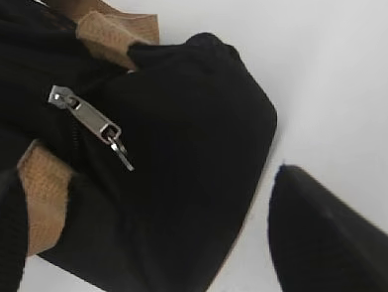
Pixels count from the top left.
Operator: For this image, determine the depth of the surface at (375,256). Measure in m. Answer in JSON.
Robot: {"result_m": 0.084}
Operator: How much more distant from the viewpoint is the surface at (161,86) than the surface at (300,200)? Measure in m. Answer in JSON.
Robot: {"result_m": 0.101}
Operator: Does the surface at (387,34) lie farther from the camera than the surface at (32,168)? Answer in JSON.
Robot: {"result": true}
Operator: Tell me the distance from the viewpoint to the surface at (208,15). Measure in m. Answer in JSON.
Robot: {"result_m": 0.379}
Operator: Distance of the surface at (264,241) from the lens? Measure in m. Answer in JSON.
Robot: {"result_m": 0.350}
